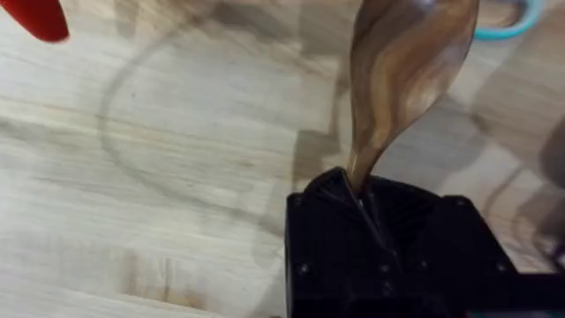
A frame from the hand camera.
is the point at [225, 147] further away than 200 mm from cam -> yes
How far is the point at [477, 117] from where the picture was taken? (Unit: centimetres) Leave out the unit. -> 25.9
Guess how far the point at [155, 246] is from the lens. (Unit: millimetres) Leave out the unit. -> 284
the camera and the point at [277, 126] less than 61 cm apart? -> yes
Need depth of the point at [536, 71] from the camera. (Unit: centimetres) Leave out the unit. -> 25.1
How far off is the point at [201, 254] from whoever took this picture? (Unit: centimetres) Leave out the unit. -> 28.6
